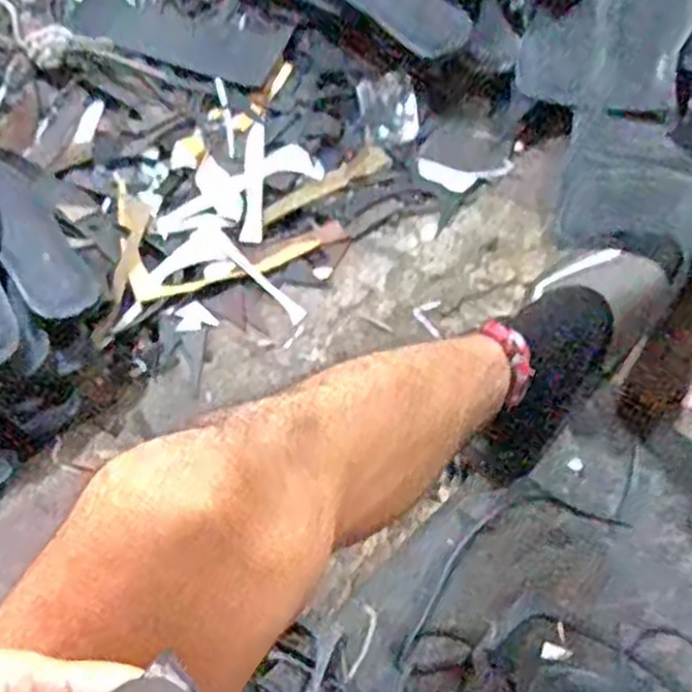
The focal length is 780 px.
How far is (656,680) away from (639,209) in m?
0.424

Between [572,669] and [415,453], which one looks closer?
[415,453]

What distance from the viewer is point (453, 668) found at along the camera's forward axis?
0.572 meters

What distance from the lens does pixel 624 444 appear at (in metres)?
0.683

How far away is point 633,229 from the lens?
0.757m

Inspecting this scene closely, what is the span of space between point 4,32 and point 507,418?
2.408ft

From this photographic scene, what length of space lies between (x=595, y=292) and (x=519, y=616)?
266 millimetres

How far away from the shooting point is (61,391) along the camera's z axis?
69.5 centimetres

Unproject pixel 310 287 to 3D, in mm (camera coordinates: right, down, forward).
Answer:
(-36, -57, 790)

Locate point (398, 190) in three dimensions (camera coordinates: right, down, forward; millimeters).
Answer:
(54, -162, 843)

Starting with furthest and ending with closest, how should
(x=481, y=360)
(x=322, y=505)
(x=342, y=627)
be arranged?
(x=342, y=627) → (x=481, y=360) → (x=322, y=505)

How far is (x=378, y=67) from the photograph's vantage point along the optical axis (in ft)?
2.902

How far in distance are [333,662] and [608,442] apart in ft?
0.994

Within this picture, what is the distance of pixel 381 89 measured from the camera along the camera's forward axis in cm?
87.9

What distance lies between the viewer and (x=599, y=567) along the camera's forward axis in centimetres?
62.0

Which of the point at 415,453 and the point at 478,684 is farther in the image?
the point at 478,684

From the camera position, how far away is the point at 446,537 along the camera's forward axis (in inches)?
24.67

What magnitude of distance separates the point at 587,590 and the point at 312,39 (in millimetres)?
644

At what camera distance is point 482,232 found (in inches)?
30.83

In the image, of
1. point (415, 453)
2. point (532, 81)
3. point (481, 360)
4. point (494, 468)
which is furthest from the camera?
point (532, 81)

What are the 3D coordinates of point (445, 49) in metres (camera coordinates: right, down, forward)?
(0.107, -0.320, 0.883)

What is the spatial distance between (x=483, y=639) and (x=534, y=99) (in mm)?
552

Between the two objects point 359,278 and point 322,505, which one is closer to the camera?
point 322,505
